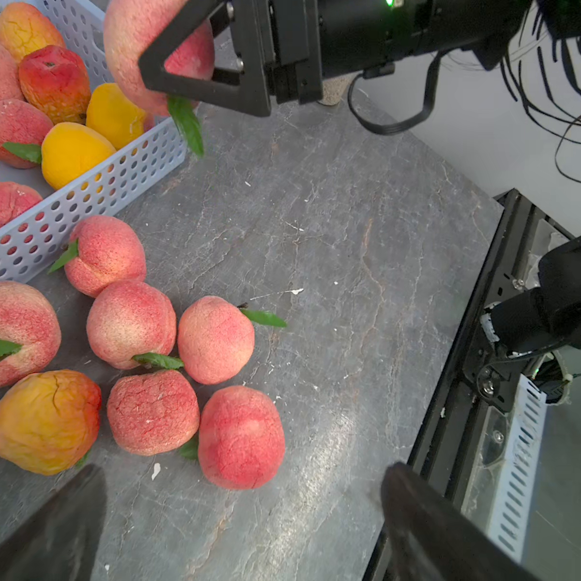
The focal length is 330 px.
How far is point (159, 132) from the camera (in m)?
0.319
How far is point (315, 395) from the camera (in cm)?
33.2
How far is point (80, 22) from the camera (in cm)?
37.1
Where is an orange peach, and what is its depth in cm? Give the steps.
Location: (131, 317)
Endpoints: (114, 283), (142, 353)
Size in the image = sqrt((142 - 114)^2 + (353 - 283)^2) = 75 px
Actual size: about 5.6 cm
Distance = focal length * actual size / size in the image = 330 * 5.6 / 75 = 24.6 cm
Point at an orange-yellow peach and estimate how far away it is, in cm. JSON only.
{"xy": [44, 420], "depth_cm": 21.1}
